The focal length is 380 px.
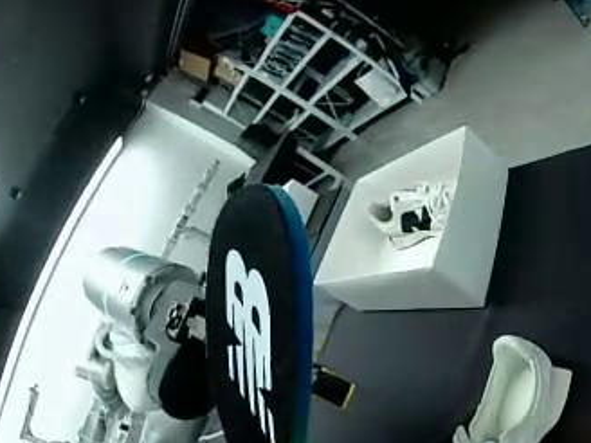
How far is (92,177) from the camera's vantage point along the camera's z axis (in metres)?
4.31

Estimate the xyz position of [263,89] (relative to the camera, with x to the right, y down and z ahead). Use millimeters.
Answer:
(-391, -1733, 4690)

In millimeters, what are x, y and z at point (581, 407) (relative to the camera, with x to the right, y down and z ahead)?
(352, 199, 320)

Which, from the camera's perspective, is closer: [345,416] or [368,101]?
[345,416]

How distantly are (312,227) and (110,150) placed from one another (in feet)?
12.94

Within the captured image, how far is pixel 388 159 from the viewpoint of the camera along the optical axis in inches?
127.41

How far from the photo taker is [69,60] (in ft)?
11.48

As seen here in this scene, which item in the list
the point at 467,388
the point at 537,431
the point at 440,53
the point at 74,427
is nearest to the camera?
the point at 537,431

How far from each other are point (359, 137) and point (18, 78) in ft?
12.10

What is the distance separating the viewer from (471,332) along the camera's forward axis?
559 mm

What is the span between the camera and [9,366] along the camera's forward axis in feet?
11.22

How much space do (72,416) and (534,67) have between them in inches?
225.18

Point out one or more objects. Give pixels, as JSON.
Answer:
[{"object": "insole", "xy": [262, 339]}]

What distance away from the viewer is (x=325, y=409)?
2.552 feet

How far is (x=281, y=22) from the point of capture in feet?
10.41

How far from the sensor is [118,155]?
181.89 inches

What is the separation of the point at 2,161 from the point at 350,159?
386.2 cm

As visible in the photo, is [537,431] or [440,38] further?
[440,38]
